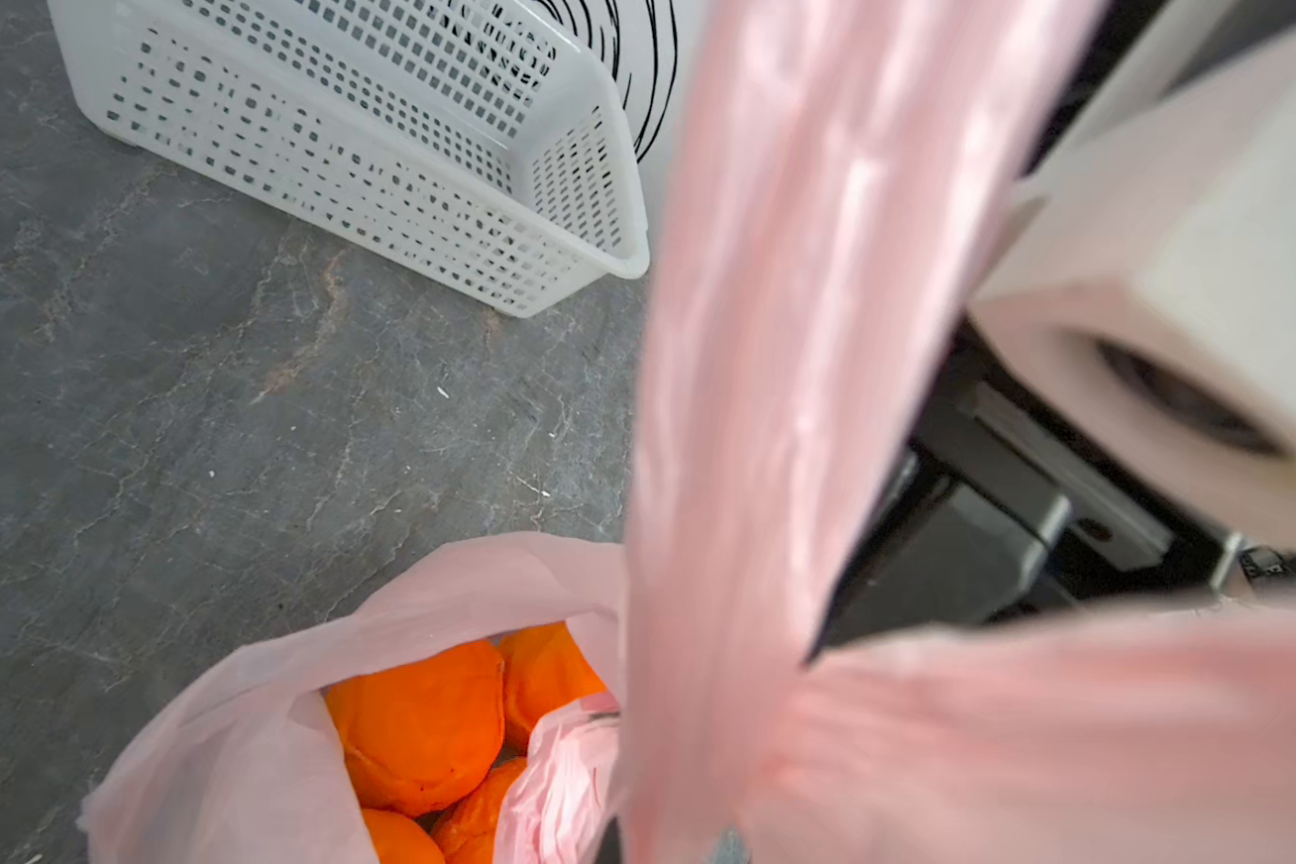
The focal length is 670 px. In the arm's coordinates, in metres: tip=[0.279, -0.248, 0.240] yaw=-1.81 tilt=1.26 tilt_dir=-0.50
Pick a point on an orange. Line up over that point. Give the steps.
Orange: pixel (414, 716)
Going straight down, the gripper lands at: (643, 834)
Offset right in the image: about 0.027 m (measured in the arm's xy plane; from this camera angle, the point appears left of the landing spot)
Offset up in the image: about 0.072 m
Image right, in the arm's axes = (cos(yaw), sin(yaw)) = (cos(-1.81), sin(-1.81)) = (-0.237, -0.972)
Image up, in the arm's axes = (-sin(yaw), cos(yaw)) = (0.972, -0.237)
Move = offset right * image right + offset up * image up = 0.027 * (-0.237, -0.972) + 0.072 * (0.972, -0.237) = (0.064, -0.043) m
New position = tip + move = (0.279, -0.248) + (0.064, -0.043) = (0.343, -0.291) m
Distance to move = sqrt(0.064^2 + (-0.043)^2) = 0.077 m
Lined up before moving (within 0.02 m)? 0.077 >= 0.02, so no
